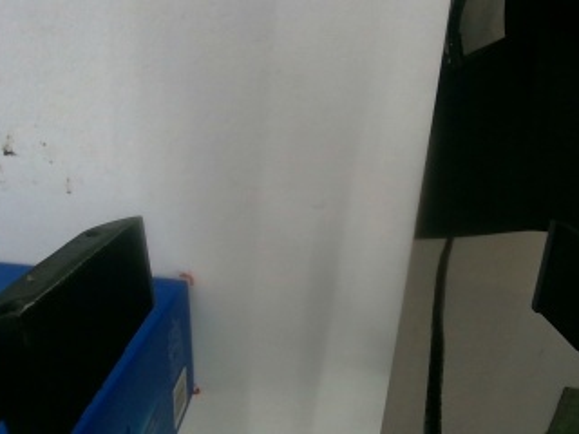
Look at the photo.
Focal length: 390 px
Q1. camera to the point at x=493, y=28 distance pls
I need it in mm.
A1. 691 mm from the camera.

Q2. camera to the point at x=218, y=78 distance pls
I need it in mm.
A2. 227 mm from the camera.

Q3. camera to the point at x=125, y=279 distance pls
I need it in mm.
A3. 89 mm from the camera.

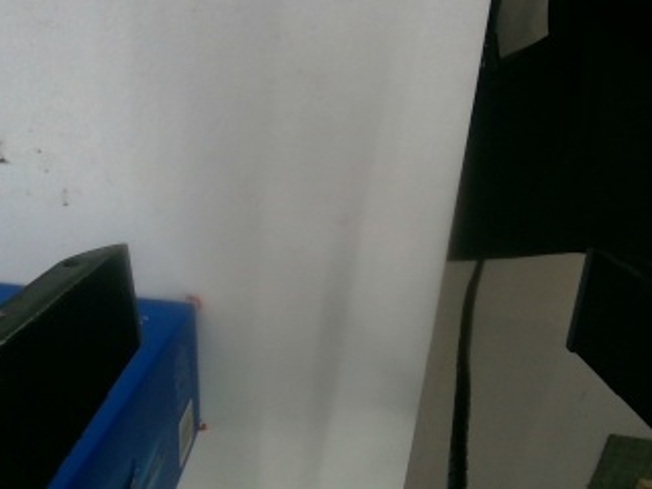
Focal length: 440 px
Q4. camera to the point at x=276, y=249 distance pls
I need it in mm.
A4. 256 mm from the camera.

Q5. camera to the point at x=335, y=384 distance pls
I need it in mm.
A5. 285 mm from the camera.

Q6. camera to the point at x=1, y=80 distance pls
I need it in mm.
A6. 229 mm from the camera.

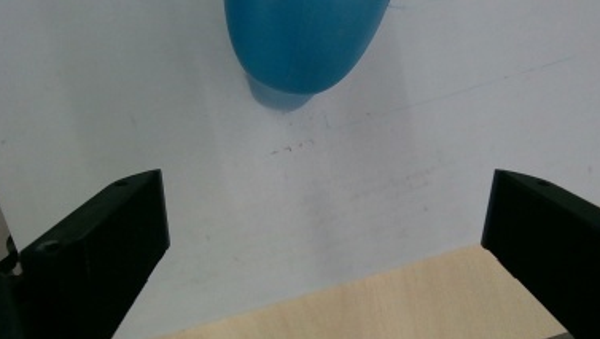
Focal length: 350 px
Q7. camera to the point at x=405, y=58 distance pls
I need it in mm.
A7. 260 mm from the camera.

Q8. camera to the point at x=217, y=307 distance pls
I need it in mm.
A8. 274 mm from the camera.

Q9. camera to the point at x=457, y=325 distance pls
I need it in mm.
A9. 289 mm from the camera.

